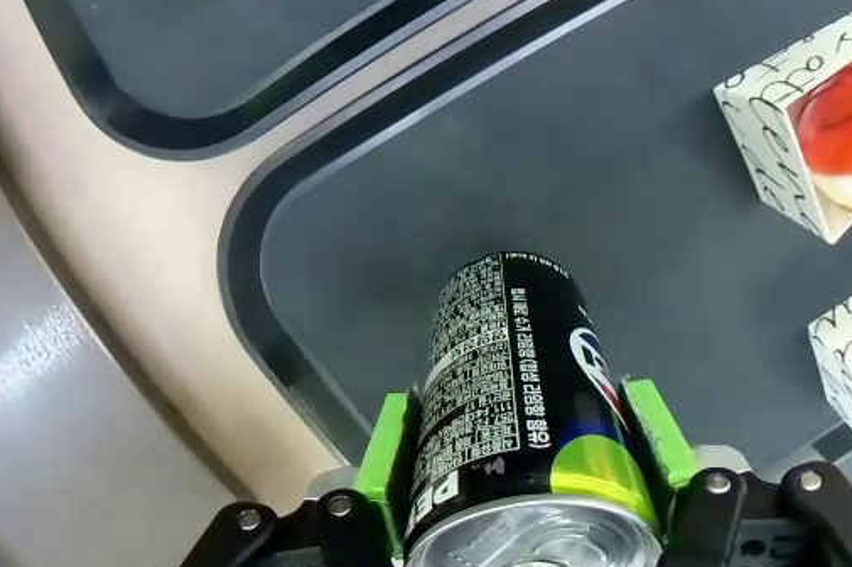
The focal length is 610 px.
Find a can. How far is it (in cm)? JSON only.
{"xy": [532, 523], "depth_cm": 9.5}
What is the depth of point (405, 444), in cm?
12.4
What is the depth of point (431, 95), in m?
0.21
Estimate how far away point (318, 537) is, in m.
0.09
